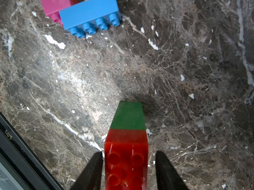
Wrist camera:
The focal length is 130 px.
> How far are you from the red brick located at x=126, y=142? Measure from the fingertips. Use a full sentence.
The red brick located at x=126, y=142 lies roughly 1.5 cm from the fingertips.
